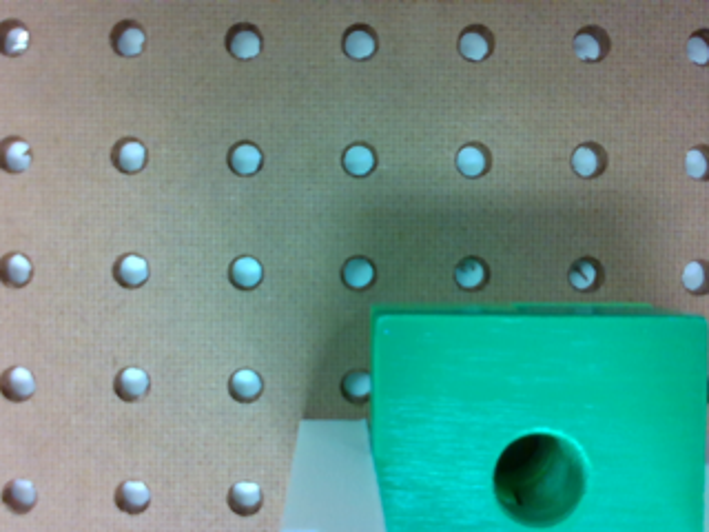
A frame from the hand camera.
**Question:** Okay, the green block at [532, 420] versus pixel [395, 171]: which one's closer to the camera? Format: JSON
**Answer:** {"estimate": "green block at [532, 420]"}

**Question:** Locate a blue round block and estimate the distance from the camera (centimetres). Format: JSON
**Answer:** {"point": null, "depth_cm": null}

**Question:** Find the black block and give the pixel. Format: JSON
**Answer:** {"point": null}

